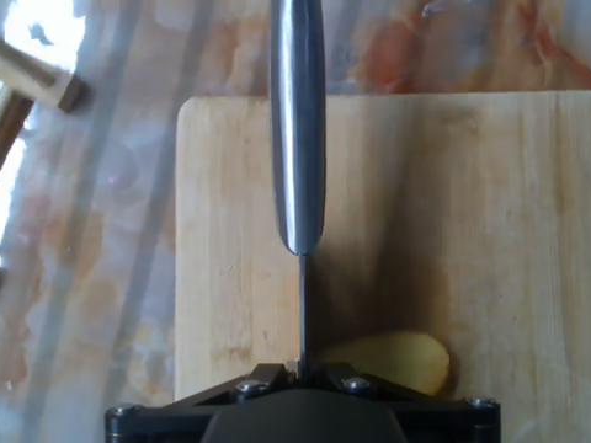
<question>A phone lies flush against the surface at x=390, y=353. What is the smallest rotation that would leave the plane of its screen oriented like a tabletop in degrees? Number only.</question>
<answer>14</answer>
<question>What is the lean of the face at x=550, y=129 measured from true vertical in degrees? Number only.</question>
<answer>90</answer>
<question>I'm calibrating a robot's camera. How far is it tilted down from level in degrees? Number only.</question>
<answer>87</answer>
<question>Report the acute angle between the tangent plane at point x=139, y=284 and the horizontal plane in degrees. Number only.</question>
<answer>0</answer>
